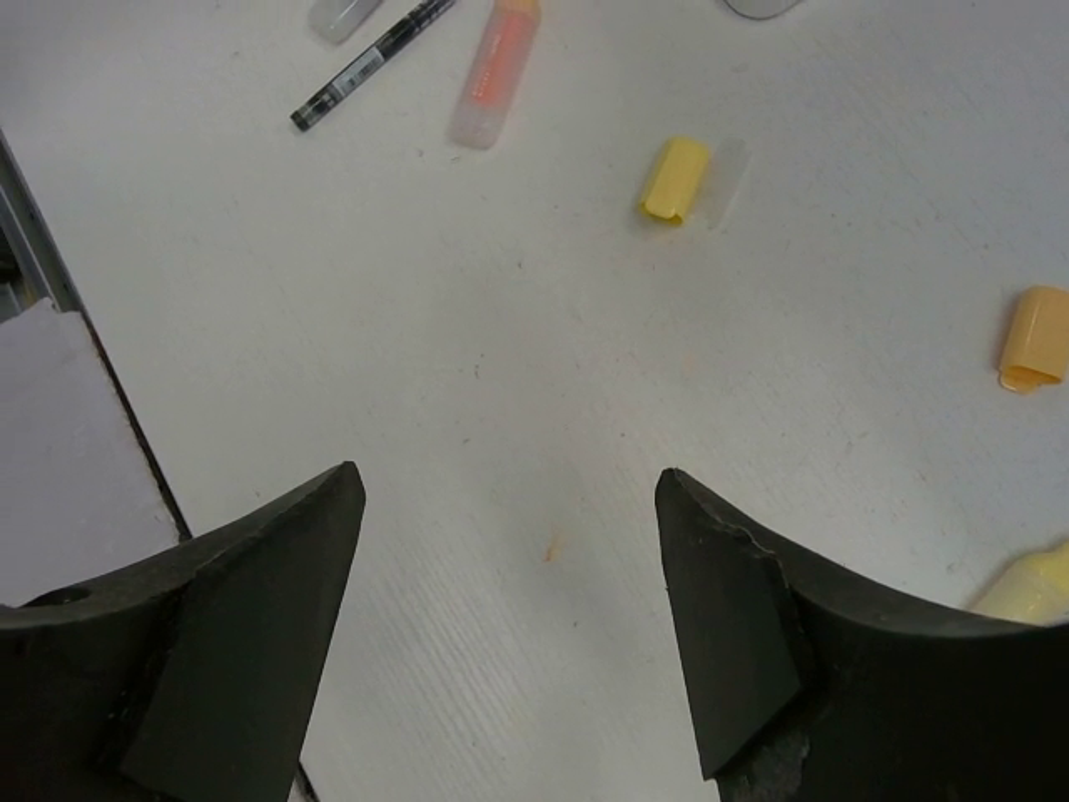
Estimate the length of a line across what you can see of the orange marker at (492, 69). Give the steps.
True size ≈ 2.3 cm
Endpoints: (475, 63), (519, 79)
Size in pixels = √((519 − 475)² + (79 − 63)²) = 47 px
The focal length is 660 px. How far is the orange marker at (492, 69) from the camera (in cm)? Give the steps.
Depth = focal length × true size ÷ size in pixels = 660 × 2.3 ÷ 47 = 32.3 cm
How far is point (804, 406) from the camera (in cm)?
29.4
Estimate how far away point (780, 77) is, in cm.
32.5
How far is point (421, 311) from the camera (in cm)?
31.8
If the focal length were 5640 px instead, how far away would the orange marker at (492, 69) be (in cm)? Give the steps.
Depth = focal length × true size ÷ size in pixels = 5640 × 2.3 ÷ 47 = 276.0 cm
